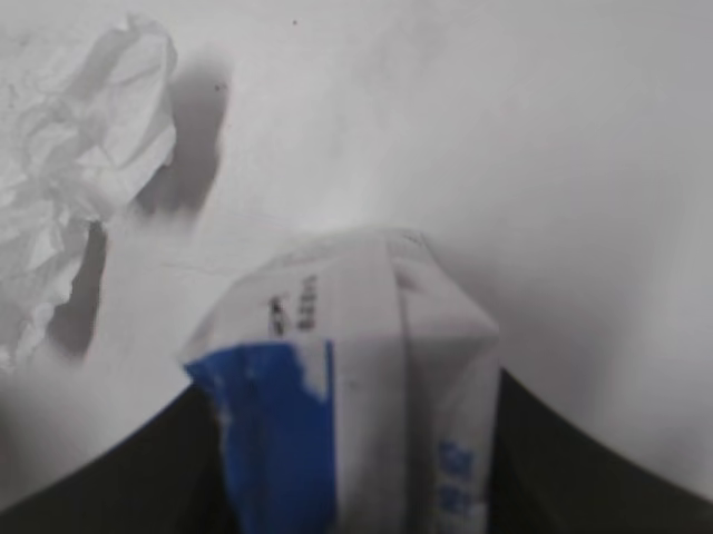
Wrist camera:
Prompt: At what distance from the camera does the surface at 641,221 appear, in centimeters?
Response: ~16.1 centimeters

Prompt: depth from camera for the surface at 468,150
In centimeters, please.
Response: ~16.1 centimeters

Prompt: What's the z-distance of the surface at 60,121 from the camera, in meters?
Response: ~0.127 meters

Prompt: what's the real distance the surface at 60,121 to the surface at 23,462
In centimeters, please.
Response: ~11.7 centimeters

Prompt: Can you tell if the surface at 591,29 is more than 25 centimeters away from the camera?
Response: no

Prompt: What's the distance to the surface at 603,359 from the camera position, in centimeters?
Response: ~16.7 centimeters

